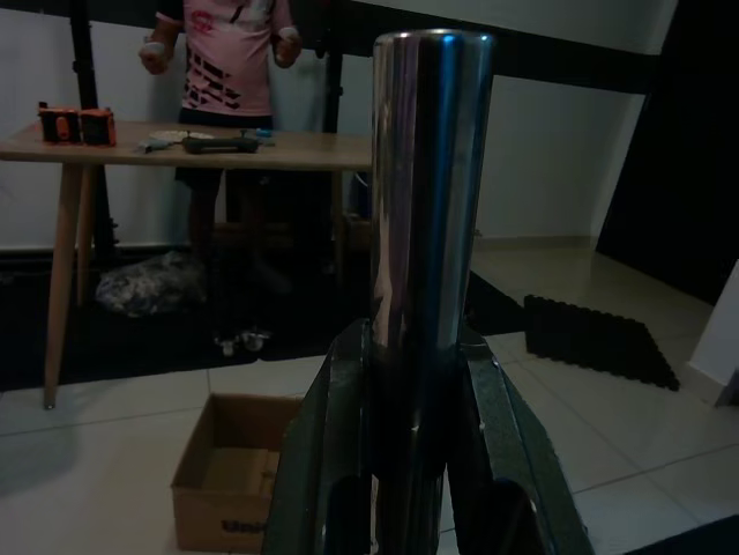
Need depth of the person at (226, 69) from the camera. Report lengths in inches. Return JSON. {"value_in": 58.1}
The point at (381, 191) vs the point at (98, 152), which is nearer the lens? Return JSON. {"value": "point at (381, 191)"}
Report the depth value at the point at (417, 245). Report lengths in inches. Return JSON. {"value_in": 2.8}
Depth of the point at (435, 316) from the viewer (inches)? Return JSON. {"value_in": 2.9}
